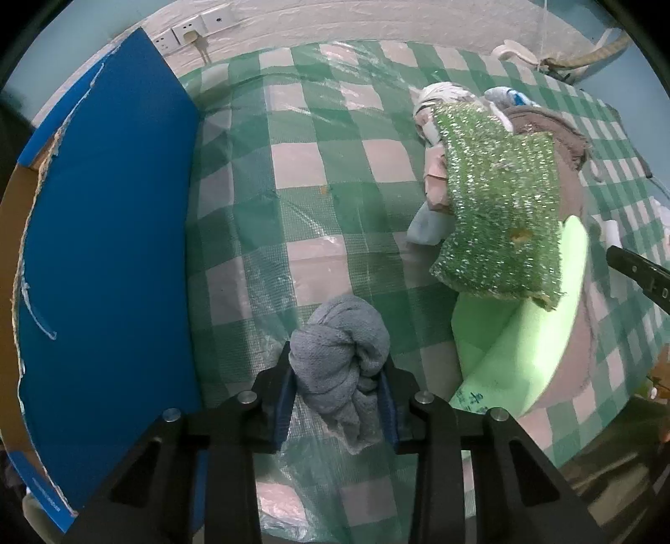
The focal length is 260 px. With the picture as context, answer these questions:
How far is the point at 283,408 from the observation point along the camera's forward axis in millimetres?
78

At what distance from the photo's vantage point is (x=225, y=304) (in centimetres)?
13.4

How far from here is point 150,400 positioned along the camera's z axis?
0.09 m

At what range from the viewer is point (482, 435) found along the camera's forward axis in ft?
0.20

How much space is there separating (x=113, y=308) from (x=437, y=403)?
132mm

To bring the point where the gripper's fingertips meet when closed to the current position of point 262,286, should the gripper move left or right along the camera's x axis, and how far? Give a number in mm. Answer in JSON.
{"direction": "left", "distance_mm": 37}

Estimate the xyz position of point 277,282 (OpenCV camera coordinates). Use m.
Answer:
(-0.028, 0.000, 0.129)

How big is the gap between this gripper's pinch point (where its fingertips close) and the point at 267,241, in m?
0.07

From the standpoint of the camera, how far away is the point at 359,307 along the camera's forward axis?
99 millimetres

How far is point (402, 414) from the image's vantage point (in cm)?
7.1

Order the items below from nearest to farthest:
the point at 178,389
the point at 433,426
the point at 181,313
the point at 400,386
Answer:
the point at 433,426, the point at 400,386, the point at 178,389, the point at 181,313

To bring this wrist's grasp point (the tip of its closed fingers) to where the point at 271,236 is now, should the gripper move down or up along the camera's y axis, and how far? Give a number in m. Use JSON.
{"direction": "up", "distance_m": 0.059}

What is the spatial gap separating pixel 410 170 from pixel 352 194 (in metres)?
0.04

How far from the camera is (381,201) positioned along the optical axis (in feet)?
0.46

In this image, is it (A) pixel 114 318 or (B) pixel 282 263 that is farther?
(B) pixel 282 263

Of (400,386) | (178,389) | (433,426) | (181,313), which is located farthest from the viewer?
(181,313)

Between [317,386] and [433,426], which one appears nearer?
[433,426]

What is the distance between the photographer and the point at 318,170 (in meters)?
0.14

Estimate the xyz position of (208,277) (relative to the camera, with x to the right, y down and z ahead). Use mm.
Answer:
(-74, -3, 139)

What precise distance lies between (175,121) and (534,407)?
30.0 cm

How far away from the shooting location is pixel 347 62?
0.519 ft

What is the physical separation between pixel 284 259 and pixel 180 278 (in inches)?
2.80

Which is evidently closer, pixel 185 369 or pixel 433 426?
pixel 433 426

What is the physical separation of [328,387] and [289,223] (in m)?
0.09

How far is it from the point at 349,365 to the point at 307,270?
5.5cm

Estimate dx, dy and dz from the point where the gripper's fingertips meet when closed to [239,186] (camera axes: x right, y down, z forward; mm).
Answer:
(-57, -93, 11)

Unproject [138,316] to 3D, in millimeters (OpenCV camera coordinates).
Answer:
(-94, 16, 97)
